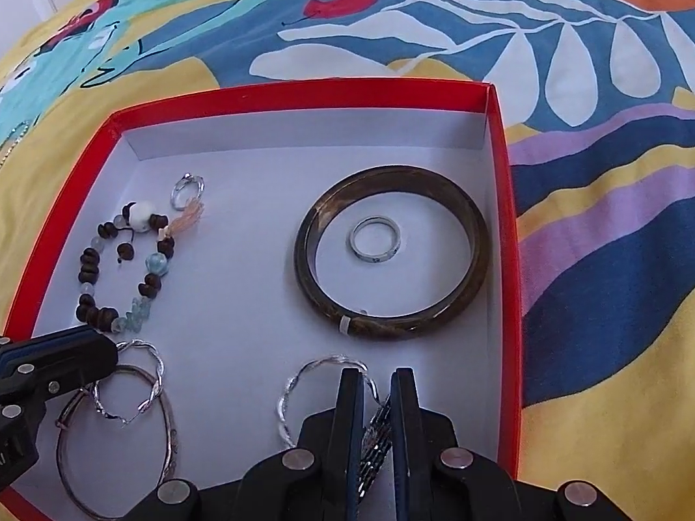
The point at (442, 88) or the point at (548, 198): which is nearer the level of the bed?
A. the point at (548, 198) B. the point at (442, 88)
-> A
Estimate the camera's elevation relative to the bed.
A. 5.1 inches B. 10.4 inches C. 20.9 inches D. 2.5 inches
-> A
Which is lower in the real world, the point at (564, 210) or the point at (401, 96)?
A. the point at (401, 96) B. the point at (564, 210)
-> B
